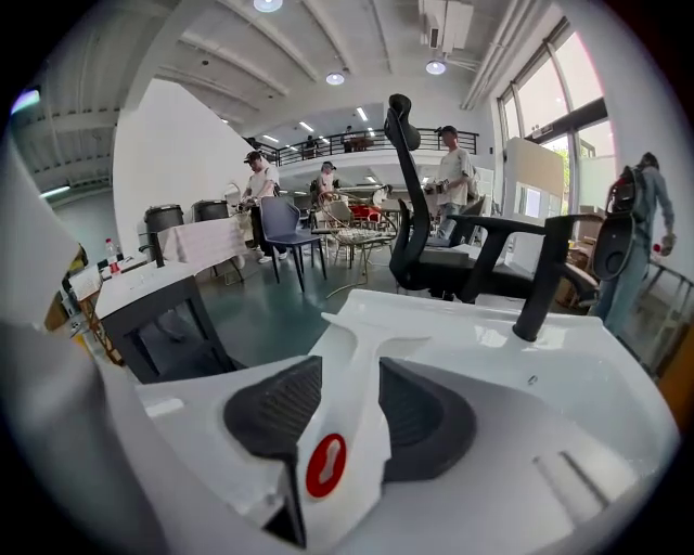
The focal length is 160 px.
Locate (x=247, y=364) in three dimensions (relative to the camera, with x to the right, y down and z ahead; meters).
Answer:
(-0.482, 0.423, 0.662)

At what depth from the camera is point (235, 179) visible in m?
2.942

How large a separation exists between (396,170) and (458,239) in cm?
560.8

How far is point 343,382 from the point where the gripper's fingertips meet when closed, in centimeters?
6.7

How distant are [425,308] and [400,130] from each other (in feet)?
1.830

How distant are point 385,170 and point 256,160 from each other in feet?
16.100

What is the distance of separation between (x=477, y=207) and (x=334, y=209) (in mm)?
1630

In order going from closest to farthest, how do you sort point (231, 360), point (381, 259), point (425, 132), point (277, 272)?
point (231, 360) < point (277, 272) < point (381, 259) < point (425, 132)

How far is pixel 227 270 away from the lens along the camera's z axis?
1.797m

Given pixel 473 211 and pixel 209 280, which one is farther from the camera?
pixel 209 280

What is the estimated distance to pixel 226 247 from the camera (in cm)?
130.0

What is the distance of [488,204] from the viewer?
10.163ft

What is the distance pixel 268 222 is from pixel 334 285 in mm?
831

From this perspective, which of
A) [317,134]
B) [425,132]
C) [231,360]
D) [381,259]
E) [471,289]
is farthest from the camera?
[317,134]

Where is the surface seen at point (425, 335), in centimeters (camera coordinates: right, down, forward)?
(10.7, 8.1, 20.7)

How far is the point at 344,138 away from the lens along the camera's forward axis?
187.05 inches

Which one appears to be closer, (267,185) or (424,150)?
(267,185)

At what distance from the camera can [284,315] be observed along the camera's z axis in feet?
3.453

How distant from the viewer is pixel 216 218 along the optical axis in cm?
228.1

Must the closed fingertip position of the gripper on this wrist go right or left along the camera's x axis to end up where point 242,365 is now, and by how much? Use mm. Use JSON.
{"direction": "left", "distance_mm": 510}

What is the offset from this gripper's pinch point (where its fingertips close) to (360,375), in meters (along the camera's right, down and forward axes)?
(0.020, 0.049, 0.048)

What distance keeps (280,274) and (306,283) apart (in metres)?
0.434

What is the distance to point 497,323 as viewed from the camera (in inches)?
8.15

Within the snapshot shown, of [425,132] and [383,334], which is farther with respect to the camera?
[425,132]

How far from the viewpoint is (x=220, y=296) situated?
1.274 metres

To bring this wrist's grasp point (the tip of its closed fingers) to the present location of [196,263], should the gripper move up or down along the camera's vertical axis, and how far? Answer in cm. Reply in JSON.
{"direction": "up", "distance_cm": 15.8}

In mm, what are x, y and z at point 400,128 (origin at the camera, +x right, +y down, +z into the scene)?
(172, -487, 413)
